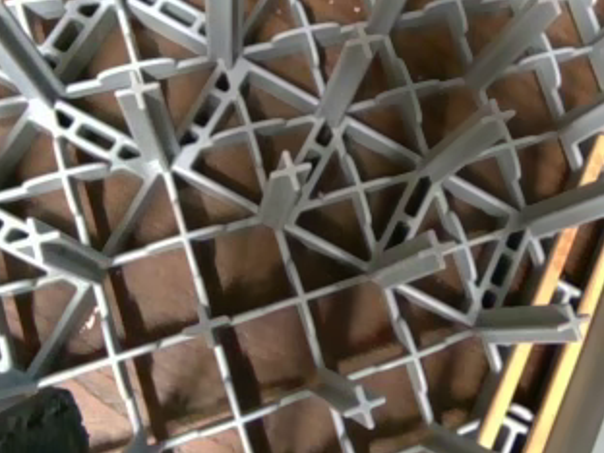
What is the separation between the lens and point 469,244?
275 millimetres

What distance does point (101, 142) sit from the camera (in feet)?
0.910

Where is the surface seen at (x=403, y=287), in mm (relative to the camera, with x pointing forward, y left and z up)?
(275, -45, -27)

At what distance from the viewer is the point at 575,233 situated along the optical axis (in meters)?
0.285

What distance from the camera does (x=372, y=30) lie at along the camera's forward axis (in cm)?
29.1

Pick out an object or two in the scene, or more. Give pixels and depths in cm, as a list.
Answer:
- chopsticks (552, 266): 27.8 cm

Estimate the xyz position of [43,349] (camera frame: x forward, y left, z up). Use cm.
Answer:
(25.5, 9.8, -4.7)

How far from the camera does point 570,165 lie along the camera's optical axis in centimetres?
30.2

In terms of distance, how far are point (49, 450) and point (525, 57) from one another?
283mm

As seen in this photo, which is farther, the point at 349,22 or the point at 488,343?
the point at 349,22

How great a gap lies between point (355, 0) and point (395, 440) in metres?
0.206

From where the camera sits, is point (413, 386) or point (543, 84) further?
point (543, 84)

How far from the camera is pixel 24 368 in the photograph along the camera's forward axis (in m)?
0.260

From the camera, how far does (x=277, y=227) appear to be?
274mm

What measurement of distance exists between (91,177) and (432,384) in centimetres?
17.1

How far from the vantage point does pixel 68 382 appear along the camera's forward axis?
0.260 m

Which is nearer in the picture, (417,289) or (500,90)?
(417,289)

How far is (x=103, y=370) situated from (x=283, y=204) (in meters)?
0.097
